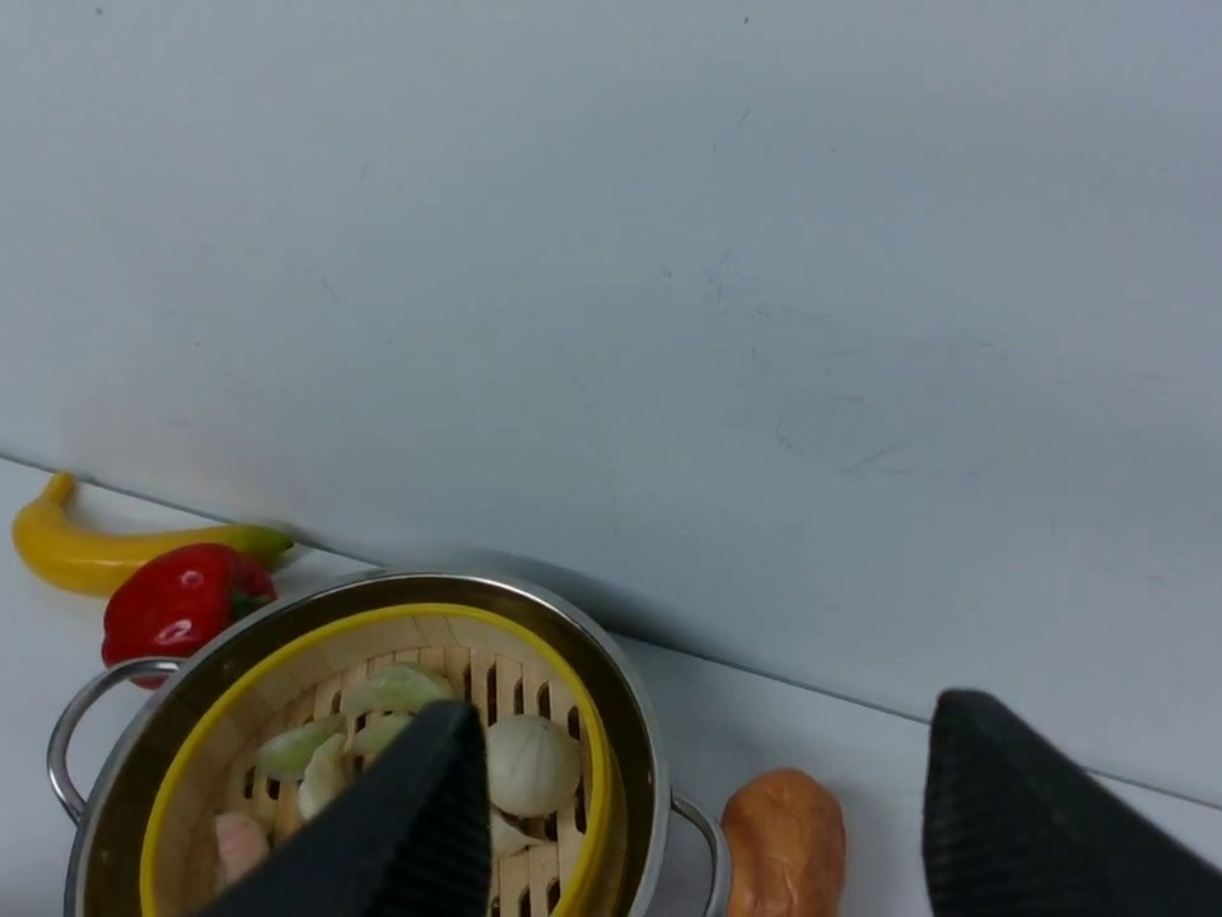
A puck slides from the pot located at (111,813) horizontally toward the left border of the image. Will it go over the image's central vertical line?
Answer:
no
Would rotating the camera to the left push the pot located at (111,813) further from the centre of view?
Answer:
no
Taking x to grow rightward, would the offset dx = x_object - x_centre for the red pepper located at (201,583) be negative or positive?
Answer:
negative
